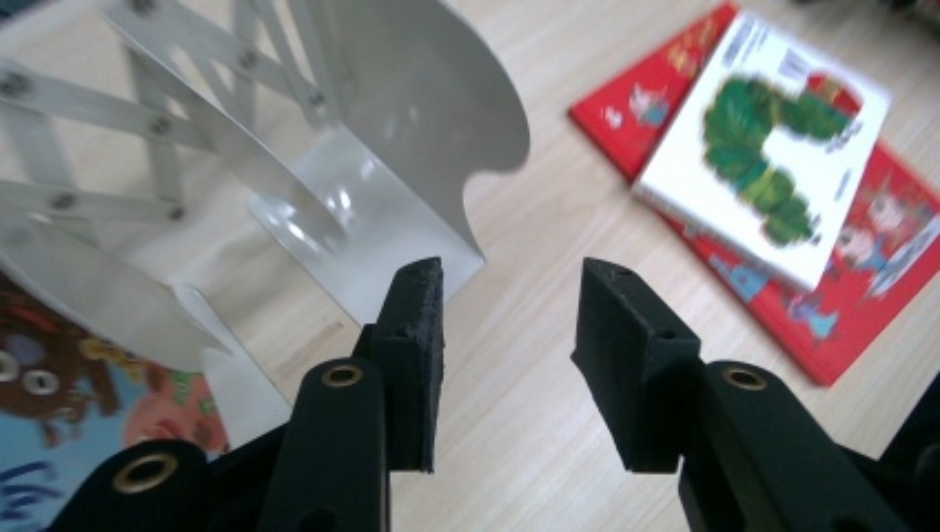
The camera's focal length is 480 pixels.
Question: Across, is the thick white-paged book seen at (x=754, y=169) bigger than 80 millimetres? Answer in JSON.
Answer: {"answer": true}

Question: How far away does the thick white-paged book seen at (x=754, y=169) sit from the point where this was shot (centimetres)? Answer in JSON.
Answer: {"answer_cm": 31.8}

